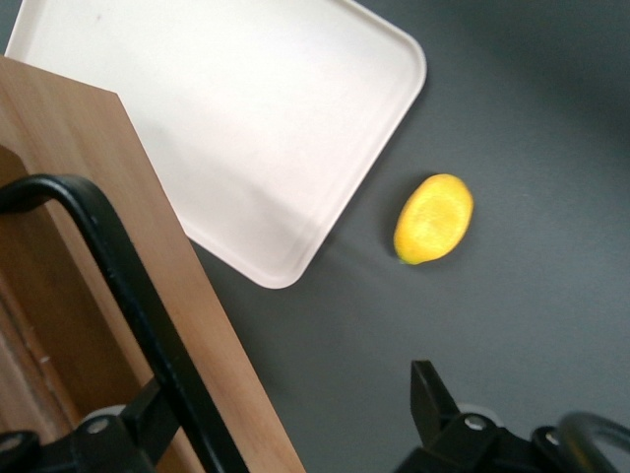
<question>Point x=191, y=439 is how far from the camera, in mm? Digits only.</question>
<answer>115</answer>
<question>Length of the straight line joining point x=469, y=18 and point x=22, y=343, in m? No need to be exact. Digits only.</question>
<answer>0.38</answer>
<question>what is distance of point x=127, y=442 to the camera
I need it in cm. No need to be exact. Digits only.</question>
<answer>9</answer>
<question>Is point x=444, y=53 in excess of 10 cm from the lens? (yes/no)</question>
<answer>Yes</answer>
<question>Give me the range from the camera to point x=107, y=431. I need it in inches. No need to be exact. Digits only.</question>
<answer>4</answer>
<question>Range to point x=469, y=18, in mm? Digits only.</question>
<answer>325</answer>
